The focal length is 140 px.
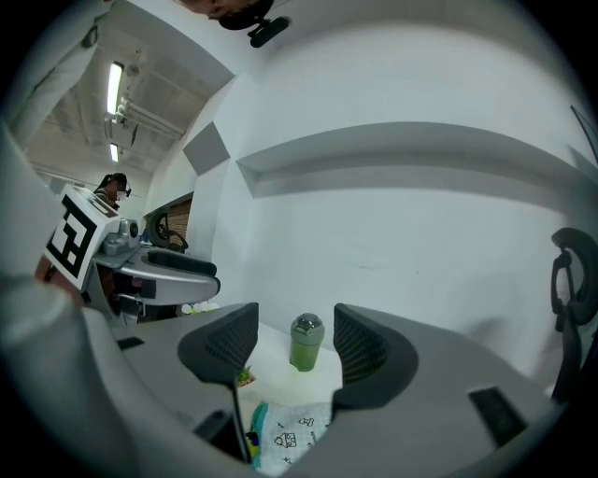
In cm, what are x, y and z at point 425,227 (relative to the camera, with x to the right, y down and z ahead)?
(42.4, -2.9, 37.4)

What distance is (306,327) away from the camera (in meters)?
0.302

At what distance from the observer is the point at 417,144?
0.349 meters

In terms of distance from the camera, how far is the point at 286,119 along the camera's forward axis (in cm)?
49.8

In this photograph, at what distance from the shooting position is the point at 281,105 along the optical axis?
20.88 inches

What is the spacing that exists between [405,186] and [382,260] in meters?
0.280

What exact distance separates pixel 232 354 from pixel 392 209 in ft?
1.787

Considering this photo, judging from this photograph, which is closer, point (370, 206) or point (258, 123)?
point (370, 206)

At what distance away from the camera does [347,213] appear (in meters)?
0.506

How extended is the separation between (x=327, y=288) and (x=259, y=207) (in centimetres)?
51.2

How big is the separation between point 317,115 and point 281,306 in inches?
31.38

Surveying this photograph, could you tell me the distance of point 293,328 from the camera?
0.314 metres

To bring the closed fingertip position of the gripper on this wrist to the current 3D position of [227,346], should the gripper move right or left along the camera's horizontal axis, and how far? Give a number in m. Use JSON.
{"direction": "left", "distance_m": 0.030}

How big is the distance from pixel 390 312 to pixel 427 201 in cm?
40.2

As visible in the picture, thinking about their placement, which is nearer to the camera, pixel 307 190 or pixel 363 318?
pixel 363 318

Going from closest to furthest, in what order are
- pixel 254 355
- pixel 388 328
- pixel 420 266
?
pixel 388 328 < pixel 254 355 < pixel 420 266

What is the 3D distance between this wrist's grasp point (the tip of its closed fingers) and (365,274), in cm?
43.0

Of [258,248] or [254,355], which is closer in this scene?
[254,355]

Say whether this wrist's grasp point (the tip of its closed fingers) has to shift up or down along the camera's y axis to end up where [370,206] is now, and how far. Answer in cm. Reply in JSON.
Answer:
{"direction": "up", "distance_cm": 15.8}

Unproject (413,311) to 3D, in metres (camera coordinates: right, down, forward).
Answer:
(0.385, 0.252, 0.359)

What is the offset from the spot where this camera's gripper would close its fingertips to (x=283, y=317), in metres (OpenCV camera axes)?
(-0.058, 0.314, 0.469)

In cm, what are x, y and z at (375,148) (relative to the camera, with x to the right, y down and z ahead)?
(28.9, -32.8, 44.1)

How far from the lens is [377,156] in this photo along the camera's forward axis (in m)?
0.467

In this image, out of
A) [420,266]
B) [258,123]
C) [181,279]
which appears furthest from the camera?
[258,123]

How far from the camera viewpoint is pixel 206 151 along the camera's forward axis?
0.629 meters

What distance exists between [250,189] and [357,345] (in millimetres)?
795

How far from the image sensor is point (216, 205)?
60.6cm
